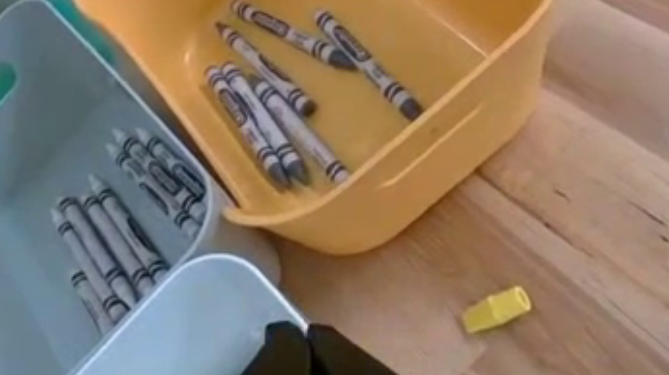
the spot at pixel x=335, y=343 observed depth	9.5 centimeters.
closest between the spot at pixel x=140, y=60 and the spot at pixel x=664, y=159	The spot at pixel x=664, y=159.
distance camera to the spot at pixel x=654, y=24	27.6 centimeters.
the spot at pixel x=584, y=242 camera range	24.8 centimeters.
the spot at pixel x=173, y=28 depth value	35.0 centimeters.
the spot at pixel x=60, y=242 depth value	33.6 centimeters.
